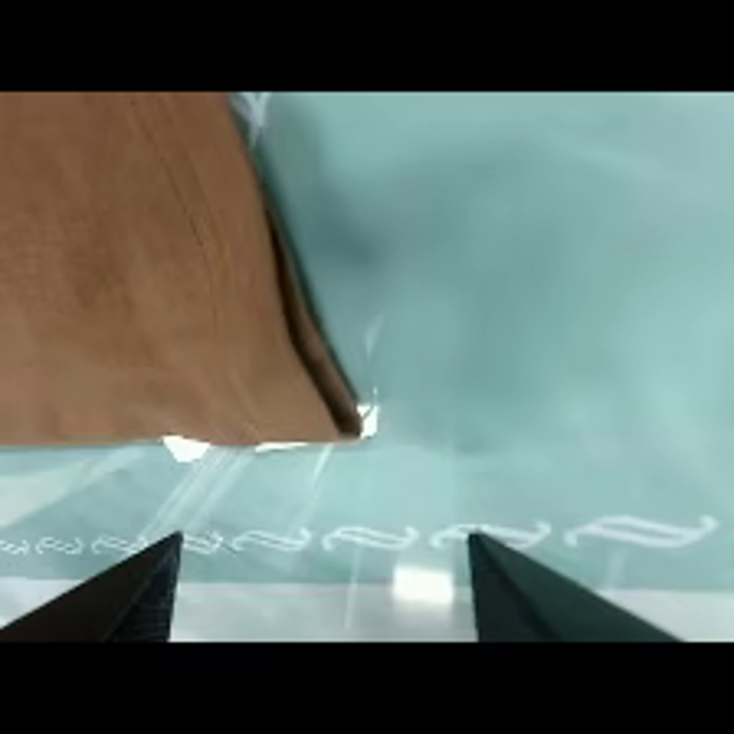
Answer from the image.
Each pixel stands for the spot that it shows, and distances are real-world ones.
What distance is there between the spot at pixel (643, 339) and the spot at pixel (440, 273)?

4.3 cm

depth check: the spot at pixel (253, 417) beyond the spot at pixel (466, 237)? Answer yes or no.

yes

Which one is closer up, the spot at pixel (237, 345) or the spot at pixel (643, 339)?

the spot at pixel (643, 339)

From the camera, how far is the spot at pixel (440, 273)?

15.9 cm

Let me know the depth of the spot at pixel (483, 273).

15.5 cm

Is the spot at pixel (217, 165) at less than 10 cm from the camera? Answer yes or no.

no

